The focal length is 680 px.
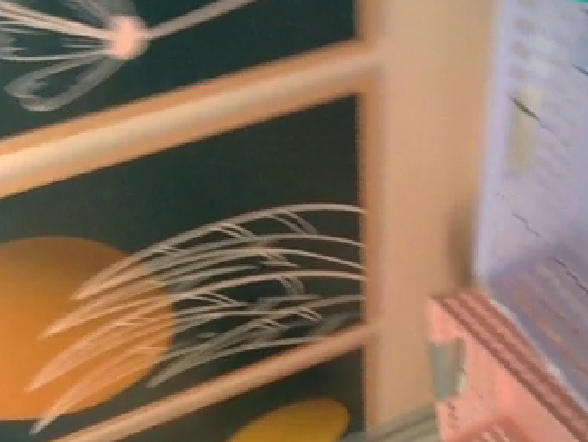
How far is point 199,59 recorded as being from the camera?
48.2cm

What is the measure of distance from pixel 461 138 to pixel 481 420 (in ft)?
1.016

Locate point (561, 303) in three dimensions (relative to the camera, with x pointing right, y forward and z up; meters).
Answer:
(0.196, 0.485, -0.060)

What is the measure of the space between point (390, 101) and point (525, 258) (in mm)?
167

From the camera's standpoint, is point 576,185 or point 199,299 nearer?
point 576,185

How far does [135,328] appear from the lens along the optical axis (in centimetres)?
62.9

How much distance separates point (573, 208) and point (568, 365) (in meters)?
0.123

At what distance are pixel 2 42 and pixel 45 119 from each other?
5.7 cm

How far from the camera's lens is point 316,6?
48.8 centimetres

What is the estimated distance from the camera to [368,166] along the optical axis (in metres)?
0.606

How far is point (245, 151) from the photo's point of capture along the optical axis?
0.546 meters

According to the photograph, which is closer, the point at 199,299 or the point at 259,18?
the point at 259,18

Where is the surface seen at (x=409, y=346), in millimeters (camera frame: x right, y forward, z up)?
(144, 835, -156)

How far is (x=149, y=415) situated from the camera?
725 mm

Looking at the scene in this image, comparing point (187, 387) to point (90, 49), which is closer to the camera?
point (90, 49)

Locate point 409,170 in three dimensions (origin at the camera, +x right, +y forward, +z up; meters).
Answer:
(0.106, 0.628, 0.046)

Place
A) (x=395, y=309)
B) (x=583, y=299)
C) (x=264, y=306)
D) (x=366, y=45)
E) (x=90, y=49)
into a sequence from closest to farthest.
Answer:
1. (x=90, y=49)
2. (x=583, y=299)
3. (x=366, y=45)
4. (x=264, y=306)
5. (x=395, y=309)

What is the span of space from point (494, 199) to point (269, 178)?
0.190 meters

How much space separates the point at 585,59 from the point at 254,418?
562 millimetres

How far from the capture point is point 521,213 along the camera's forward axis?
1.600 ft

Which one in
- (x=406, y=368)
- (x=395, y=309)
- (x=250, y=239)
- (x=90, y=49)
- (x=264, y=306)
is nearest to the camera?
(x=90, y=49)

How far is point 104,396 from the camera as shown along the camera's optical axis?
26.57 inches

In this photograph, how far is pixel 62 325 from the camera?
0.593 meters
